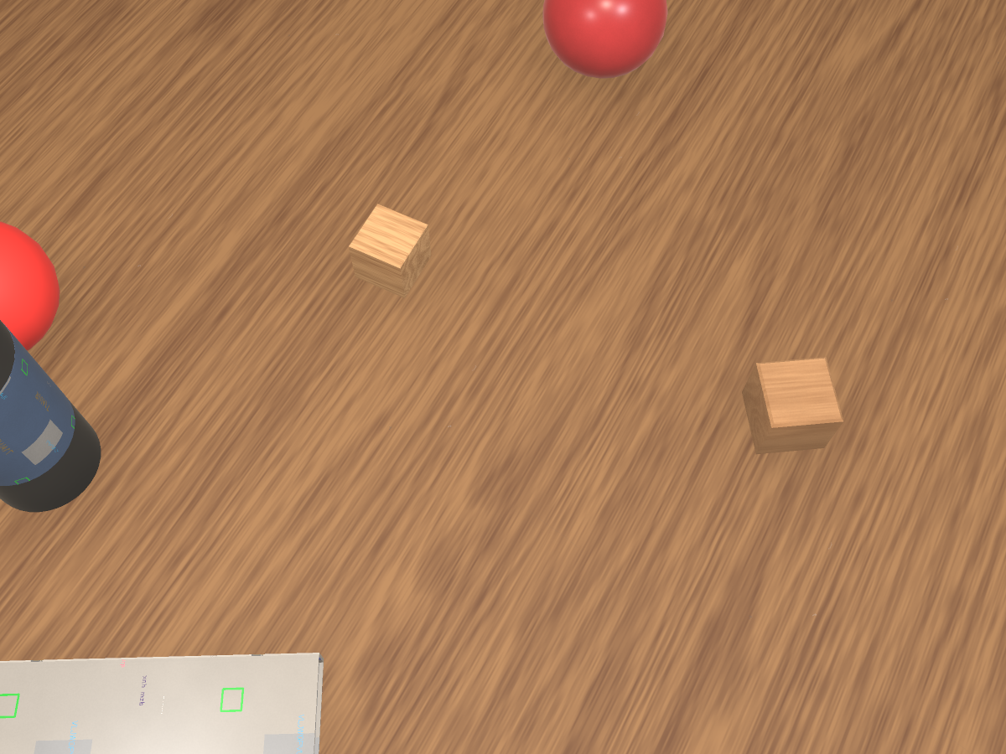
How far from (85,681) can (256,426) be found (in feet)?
0.519

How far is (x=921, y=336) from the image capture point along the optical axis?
609 millimetres

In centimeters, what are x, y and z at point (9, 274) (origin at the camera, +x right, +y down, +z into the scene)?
(-26.4, -5.5, 54.7)

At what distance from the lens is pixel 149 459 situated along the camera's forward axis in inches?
22.40

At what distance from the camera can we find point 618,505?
0.559 metres

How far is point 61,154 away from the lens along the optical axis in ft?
2.181

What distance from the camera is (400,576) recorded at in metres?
0.540

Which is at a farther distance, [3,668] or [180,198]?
[180,198]

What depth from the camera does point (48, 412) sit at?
0.502m

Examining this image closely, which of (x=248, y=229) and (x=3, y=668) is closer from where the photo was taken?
(x=3, y=668)

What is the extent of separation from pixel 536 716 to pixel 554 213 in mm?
306

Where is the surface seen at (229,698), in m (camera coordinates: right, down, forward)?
(-0.133, 0.156, 0.496)

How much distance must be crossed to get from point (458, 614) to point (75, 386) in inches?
10.19

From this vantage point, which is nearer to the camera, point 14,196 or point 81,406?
point 81,406

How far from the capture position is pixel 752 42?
0.714m

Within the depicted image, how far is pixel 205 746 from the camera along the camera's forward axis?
48.6 cm

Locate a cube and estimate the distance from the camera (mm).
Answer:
[391, 250], 592 mm

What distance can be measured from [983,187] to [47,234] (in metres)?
0.594
